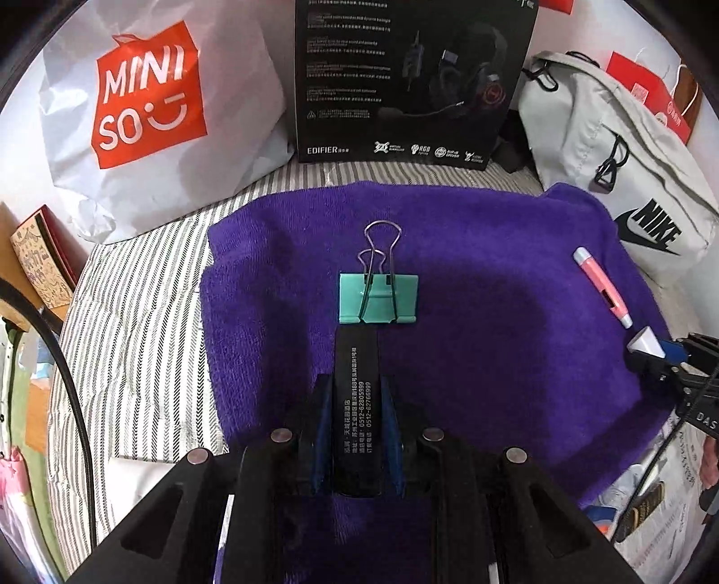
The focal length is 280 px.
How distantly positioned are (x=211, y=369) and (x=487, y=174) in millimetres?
324

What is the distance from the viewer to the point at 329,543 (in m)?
0.09

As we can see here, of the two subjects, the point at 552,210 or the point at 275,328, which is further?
the point at 552,210

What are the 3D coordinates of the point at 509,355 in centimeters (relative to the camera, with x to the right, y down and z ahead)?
(9.2, 2.6, 14.5)

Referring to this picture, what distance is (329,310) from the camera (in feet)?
0.50

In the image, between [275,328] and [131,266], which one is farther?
[131,266]

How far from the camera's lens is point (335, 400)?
4.51 inches

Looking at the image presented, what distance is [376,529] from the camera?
0.10 m

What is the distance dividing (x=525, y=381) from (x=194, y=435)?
189mm

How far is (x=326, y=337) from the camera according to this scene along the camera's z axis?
0.14 metres

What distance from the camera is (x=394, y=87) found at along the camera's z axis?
0.18 m

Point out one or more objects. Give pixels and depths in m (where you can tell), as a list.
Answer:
- black headset box (414, 77)
- purple towel (494, 360): 0.144 m
- striped bed (135, 315): 0.151 m
- flat black bar (355, 395): 0.116 m
- white shopping bag (148, 112)
- teal binder clip (379, 299): 0.144 m

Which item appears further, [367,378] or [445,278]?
[445,278]

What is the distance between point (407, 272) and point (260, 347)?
0.337ft

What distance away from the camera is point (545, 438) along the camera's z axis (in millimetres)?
119

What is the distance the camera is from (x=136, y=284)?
0.16 meters

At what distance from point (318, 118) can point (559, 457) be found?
0.31m

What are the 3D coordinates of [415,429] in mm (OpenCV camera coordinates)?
(19, 37, 80)
